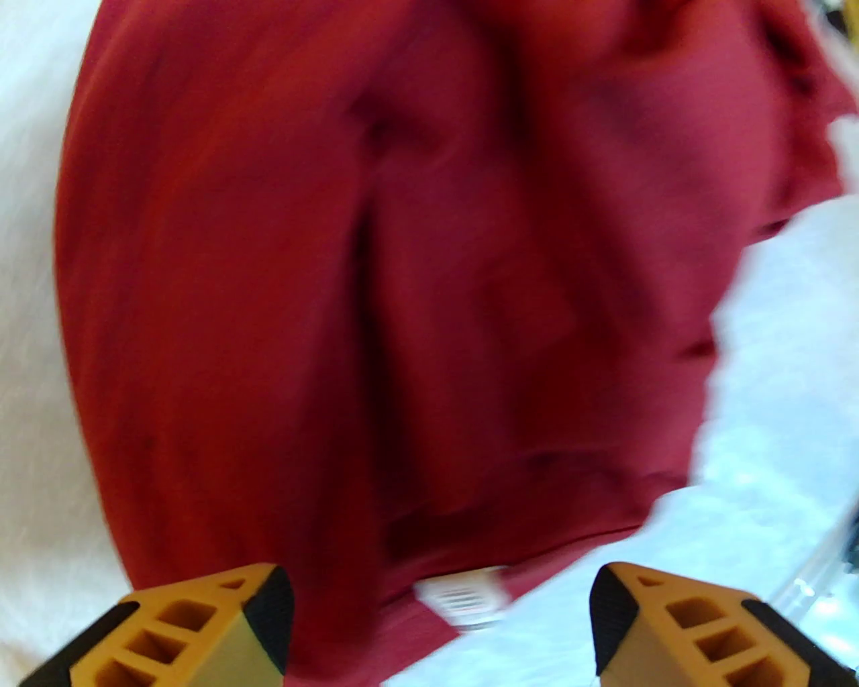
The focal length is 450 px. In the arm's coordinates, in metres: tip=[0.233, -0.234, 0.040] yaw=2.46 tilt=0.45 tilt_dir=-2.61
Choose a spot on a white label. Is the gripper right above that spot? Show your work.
White label: at (462, 598)
Spot straight below the gripper: (388, 520)
Offset right in the picture ≈ 0.024 m
Offset up in the picture ≈ -0.034 m
Picture right, in the arm's axes = (cos(yaw), sin(yaw)) = (cos(2.46), sin(2.46)) = (-0.777, 0.630)
Picture up, in the arm's axes = (-sin(yaw), cos(yaw)) = (-0.630, -0.777)
Move = offset right × picture right + offset up × picture up = 0.024 × (-0.777, 0.630) + (-0.034) × (-0.630, -0.777) = (0.003, 0.042) m
Target = tip + move = (0.233, -0.234) + (0.003, 0.042) = (0.236, -0.192) m
Distance to move = √(0.003² + 0.042²) = 0.042 m
Lined up (within 0.02 m)? 0.042 ≥ 0.02, so no
